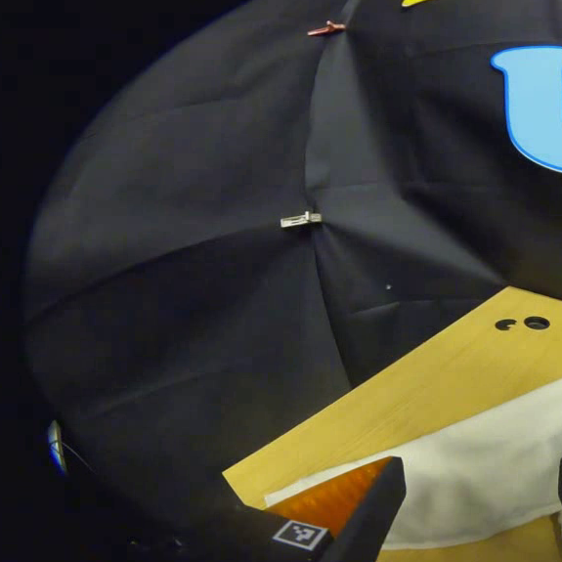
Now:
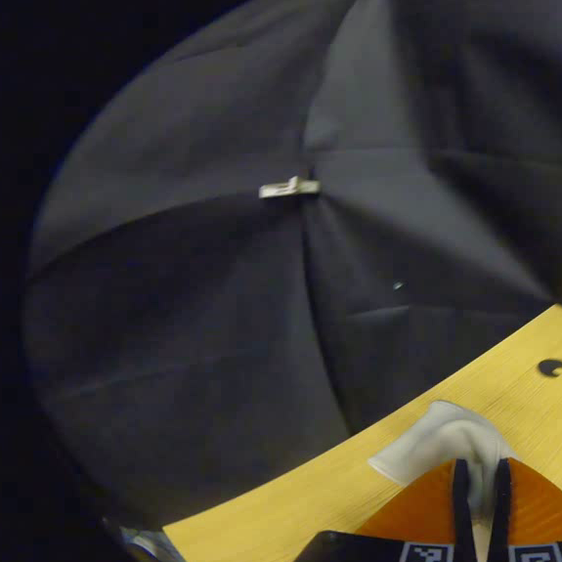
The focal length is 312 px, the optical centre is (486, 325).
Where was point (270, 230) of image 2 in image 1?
[287, 252]
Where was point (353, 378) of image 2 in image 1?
[359, 362]
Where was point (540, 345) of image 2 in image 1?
[495, 314]
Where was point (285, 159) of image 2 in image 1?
[294, 196]
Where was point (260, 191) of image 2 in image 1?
[280, 222]
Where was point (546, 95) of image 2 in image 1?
[475, 137]
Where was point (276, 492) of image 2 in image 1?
[322, 416]
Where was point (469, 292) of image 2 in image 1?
[442, 286]
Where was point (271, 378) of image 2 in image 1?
[296, 368]
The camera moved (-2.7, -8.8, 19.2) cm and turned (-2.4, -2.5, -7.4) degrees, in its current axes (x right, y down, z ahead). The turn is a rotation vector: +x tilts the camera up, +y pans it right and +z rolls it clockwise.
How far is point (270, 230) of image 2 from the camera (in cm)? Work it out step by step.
Match in image 1: (287, 252)
Lens distortion: too large to triangulate
Estimated depth ≈ 43.4 cm
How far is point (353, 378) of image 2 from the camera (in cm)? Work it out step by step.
Match in image 1: (359, 362)
Lens distortion: too large to triangulate
Estimated depth ≈ 62.6 cm
